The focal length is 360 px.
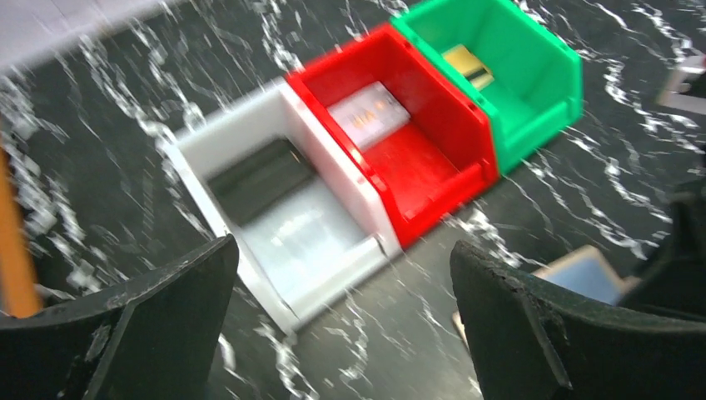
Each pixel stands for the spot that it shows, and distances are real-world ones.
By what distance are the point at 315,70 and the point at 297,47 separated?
5.26 inches

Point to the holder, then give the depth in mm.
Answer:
[583,275], 335 mm

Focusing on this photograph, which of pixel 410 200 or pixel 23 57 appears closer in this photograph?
pixel 410 200

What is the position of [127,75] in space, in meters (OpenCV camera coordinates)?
(-0.260, -0.152, 0.424)

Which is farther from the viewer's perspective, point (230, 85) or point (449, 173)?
point (230, 85)

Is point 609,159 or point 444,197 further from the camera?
point 609,159

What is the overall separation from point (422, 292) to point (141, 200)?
29.2 centimetres

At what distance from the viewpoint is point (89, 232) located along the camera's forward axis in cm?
34.9

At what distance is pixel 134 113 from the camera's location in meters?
0.40

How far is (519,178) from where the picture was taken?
0.38 metres

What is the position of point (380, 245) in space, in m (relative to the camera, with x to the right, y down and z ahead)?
(0.029, 0.035, 0.304)

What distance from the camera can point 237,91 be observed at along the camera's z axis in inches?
16.37

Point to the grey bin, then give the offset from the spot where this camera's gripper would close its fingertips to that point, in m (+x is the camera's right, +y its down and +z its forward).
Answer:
(342,258), offset (-0.001, 0.028, 0.148)

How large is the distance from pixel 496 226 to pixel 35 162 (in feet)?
1.59

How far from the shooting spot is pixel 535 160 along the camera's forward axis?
1.262ft

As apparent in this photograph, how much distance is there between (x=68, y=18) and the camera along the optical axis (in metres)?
0.45

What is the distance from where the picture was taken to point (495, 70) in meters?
0.42

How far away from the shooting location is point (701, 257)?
0.637ft

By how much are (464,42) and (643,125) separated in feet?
0.73
